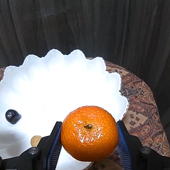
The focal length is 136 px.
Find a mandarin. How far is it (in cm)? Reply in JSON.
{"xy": [90, 133], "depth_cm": 9.0}
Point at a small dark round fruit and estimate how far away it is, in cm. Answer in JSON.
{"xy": [12, 116], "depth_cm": 23.9}
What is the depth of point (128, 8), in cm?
45.9
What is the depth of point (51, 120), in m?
0.262
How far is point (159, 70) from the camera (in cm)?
38.3
